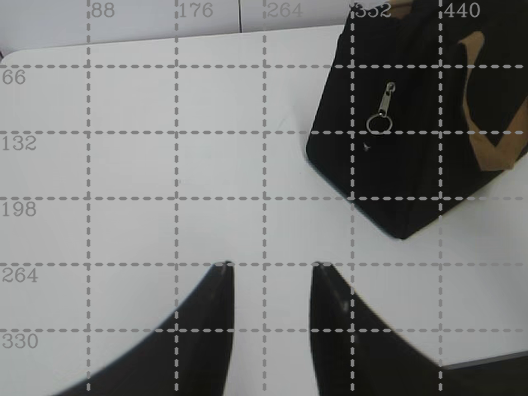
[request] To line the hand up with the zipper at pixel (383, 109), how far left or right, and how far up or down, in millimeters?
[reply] Right 109 millimeters and up 1 millimeter
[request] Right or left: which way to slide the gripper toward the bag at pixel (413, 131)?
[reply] Right
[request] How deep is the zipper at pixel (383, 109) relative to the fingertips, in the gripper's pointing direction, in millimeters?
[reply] 286 millimeters
